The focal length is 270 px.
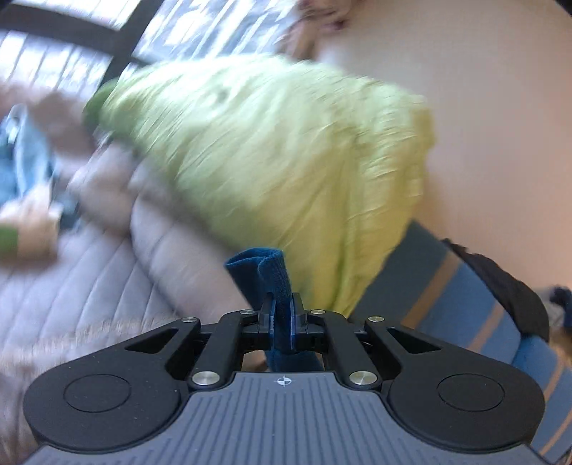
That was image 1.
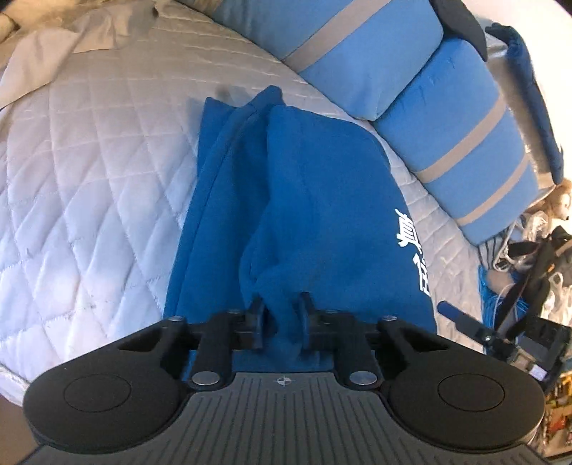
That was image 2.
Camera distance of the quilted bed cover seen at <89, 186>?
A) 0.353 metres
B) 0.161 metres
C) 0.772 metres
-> B
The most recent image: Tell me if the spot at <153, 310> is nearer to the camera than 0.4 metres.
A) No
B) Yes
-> B
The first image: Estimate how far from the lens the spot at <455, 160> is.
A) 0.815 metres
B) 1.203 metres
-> A
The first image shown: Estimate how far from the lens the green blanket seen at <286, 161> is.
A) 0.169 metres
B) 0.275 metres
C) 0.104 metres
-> B
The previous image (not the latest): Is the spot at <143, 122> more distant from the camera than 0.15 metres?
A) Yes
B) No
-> A
